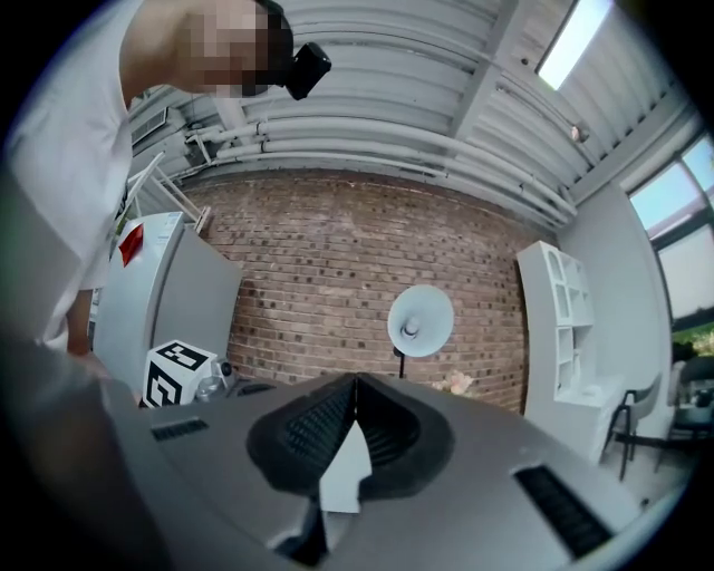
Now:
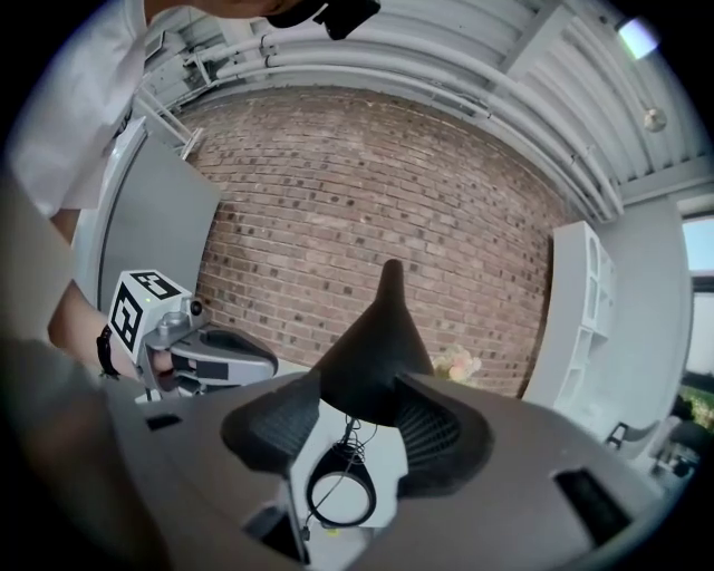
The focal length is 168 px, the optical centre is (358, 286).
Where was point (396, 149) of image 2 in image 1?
[379, 224]
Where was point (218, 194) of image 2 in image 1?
[240, 274]
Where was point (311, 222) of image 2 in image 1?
[324, 294]
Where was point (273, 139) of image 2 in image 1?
[279, 223]
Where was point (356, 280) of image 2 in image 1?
[367, 335]
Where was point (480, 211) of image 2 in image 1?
[452, 260]
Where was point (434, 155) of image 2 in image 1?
[409, 223]
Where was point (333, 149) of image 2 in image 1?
[330, 231]
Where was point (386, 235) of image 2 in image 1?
[384, 296]
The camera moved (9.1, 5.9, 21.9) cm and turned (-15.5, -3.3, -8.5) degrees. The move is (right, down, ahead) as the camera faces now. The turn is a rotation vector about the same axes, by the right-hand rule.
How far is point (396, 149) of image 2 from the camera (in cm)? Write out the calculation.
Same point in image 1: (379, 224)
Lens distortion: too large to triangulate
Depth ≈ 78.0 cm
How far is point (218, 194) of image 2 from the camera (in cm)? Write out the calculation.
Same point in image 1: (240, 274)
Lens distortion: too large to triangulate
Depth ≈ 65.1 cm
